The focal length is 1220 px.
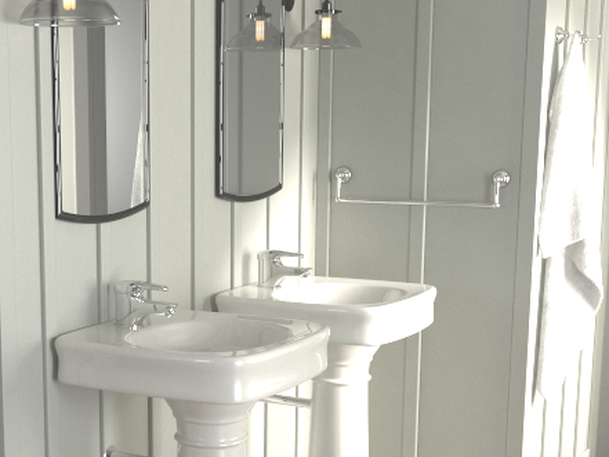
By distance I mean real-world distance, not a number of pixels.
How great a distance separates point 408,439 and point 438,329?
0.41 metres

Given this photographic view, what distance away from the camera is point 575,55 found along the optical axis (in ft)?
13.4

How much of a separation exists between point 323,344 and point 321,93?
1419 mm

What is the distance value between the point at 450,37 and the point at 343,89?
40 cm

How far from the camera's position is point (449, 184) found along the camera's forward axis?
4.15 metres

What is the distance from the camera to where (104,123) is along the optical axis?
3.10 meters

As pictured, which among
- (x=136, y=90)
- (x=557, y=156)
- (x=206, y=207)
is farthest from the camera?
(x=557, y=156)

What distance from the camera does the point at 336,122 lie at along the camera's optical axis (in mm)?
4300

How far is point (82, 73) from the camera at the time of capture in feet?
9.85

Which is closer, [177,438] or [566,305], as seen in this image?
[177,438]

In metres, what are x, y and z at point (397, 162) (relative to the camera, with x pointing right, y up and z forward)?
(0.31, 0.22, 4.22)

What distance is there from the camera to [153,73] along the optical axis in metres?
3.31

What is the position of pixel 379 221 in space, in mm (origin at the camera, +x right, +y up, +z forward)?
(252, 20, 4263)

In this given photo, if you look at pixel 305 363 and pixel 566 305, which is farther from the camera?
pixel 566 305

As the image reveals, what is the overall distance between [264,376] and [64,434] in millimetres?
586

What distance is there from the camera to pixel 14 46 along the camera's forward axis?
279cm

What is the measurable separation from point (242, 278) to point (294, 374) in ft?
3.18

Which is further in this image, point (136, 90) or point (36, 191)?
point (136, 90)

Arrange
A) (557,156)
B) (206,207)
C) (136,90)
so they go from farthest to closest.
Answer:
1. (557,156)
2. (206,207)
3. (136,90)

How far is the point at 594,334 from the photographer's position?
5009mm

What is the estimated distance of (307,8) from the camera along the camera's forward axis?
4157 millimetres

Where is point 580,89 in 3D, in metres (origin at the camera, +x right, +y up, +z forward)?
(0.88, 0.44, 4.12)

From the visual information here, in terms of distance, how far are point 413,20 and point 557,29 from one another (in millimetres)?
453
